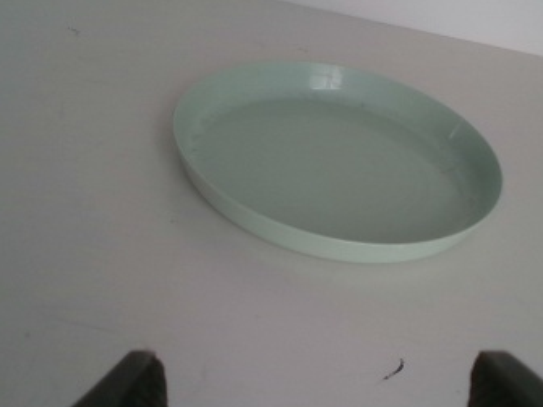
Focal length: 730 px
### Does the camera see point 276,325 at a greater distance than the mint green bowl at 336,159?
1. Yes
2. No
2. No

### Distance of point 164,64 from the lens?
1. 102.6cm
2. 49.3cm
2. 49.3cm

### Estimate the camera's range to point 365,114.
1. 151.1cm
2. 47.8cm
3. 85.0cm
2. 47.8cm

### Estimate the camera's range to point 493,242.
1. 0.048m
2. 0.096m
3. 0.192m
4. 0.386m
4. 0.386m

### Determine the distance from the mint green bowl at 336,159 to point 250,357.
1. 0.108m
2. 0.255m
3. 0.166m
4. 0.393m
3. 0.166m

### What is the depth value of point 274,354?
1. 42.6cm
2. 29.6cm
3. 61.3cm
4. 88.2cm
2. 29.6cm

